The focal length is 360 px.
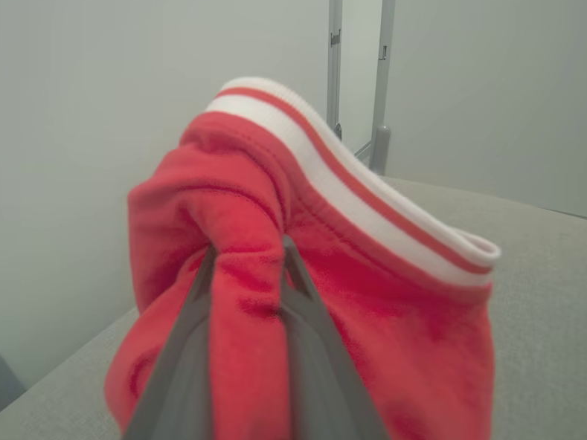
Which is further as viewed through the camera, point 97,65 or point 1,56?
point 97,65

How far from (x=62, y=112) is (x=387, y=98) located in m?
0.77

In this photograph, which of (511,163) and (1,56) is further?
(511,163)

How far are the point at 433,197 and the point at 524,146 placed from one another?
1.458 feet

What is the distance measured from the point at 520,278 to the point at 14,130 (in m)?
0.54

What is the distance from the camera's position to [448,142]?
91.5cm

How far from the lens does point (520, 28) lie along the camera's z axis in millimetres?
729

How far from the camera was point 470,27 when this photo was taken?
77.4 cm

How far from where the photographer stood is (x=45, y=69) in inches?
14.21

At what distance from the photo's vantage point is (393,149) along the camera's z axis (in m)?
1.00

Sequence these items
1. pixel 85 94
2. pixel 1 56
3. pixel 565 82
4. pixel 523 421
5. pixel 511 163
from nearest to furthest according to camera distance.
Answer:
pixel 523 421, pixel 1 56, pixel 85 94, pixel 565 82, pixel 511 163

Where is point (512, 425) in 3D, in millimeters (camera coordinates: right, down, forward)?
(146, 138, 253)

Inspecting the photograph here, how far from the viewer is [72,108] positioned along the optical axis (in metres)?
0.40

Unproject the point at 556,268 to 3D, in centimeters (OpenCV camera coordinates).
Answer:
(27.3, 5.1, 40.2)

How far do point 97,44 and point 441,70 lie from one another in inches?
28.61

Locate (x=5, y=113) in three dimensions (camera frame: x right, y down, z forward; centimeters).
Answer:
(-29.1, -10.9, 34.1)

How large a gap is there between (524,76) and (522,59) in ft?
0.11

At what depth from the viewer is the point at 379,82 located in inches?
36.85

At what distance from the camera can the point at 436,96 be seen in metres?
0.88

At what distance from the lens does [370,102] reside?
98.1cm

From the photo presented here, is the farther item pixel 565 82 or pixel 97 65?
pixel 565 82

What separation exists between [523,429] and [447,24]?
0.80 meters

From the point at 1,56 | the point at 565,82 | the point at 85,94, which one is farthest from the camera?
the point at 565,82
